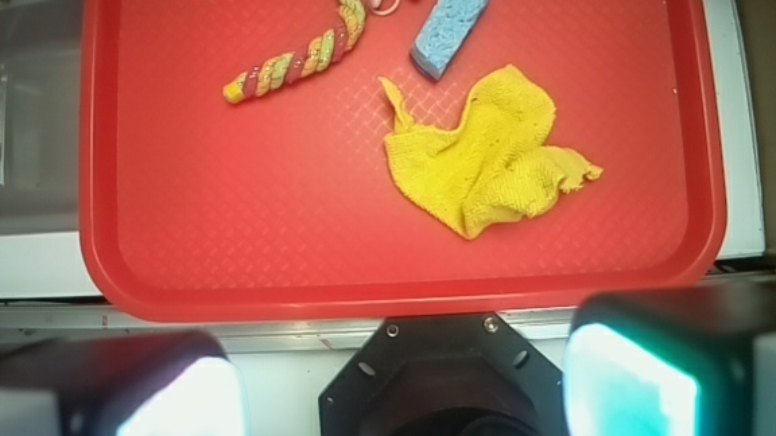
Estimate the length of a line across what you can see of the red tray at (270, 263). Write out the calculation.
True span ≈ 41.2 cm
Opposite edges: (82, 96), (713, 96)
Span in pixels = 713 - 82 = 631 px
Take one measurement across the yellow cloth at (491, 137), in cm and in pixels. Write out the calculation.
True span ≈ 9.1 cm
Opposite edges: (485, 77), (500, 223)
Span in pixels = √((500 - 485)² + (223 - 77)²) = 147 px
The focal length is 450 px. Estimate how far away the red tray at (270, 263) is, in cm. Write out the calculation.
Depth = focal length × true span / span in pixels = 450 × 41.2 / 631 = 29.4 cm
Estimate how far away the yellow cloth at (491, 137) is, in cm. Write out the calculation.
Depth = focal length × true span / span in pixels = 450 × 9.1 / 147 = 27.9 cm
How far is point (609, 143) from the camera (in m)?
0.292
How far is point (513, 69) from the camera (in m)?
0.281
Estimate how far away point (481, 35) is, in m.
0.292
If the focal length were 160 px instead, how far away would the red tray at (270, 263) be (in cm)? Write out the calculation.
Depth = focal length × true span / span in pixels = 160 × 41.2 / 631 = 10.4 cm
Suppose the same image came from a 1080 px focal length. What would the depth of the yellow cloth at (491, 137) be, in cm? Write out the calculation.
Depth = focal length × true span / span in pixels = 1080 × 9.1 / 147 = 66.9 cm
